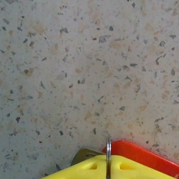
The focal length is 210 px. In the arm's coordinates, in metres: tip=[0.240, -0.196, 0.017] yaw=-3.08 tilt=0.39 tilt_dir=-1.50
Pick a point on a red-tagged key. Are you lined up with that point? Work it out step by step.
Red-tagged key: pixel (149, 159)
Going straight down, the gripper lands at: (108, 159)
Offset right in the image ≈ 0.019 m
Offset up in the image ≈ 0.002 m
Image right, in the arm's axes = (cos(yaw), sin(yaw)) = (cos(-3.08), sin(-3.08)) = (-0.998, -0.062)
Image up, in the arm's axes = (-sin(yaw), cos(yaw)) = (0.062, -0.998)
Move = offset right × image right + offset up × image up = 0.019 × (-0.998, -0.062) + 0.002 × (0.062, -0.998) = (-0.019, -0.003) m
Goal = tip + move = (0.240, -0.196) + (-0.019, -0.003) = (0.221, -0.199) m
Distance to move = √((-0.019)² + (-0.003)²) = 0.019 m
Lined up (within 0.02 m)? 0.019 < 0.02, so yes
